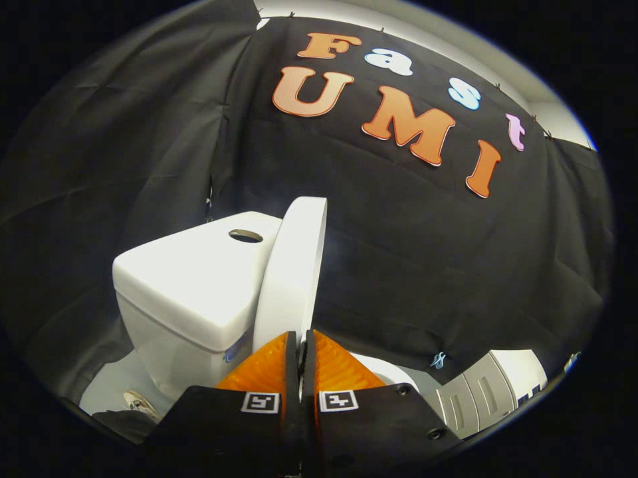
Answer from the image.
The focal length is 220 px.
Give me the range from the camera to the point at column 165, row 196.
75.6 centimetres.
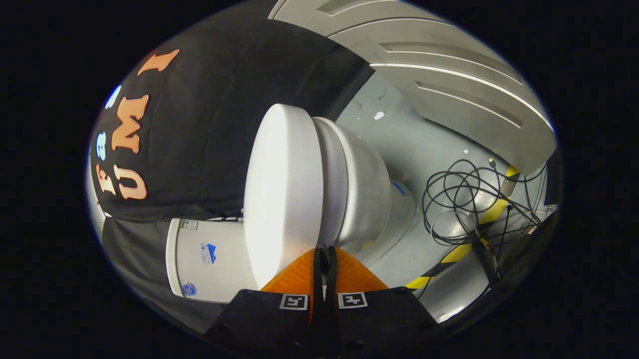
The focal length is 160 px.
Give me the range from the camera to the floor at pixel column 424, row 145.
40.0 centimetres.
